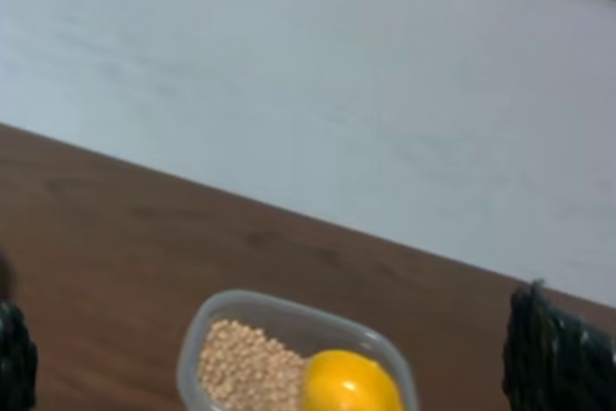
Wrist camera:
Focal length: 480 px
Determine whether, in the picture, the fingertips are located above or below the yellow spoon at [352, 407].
above
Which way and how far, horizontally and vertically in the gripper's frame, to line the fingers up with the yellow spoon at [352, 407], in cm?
right by 6.1cm, down by 19.1cm
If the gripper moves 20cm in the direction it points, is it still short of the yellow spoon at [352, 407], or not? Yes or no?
no
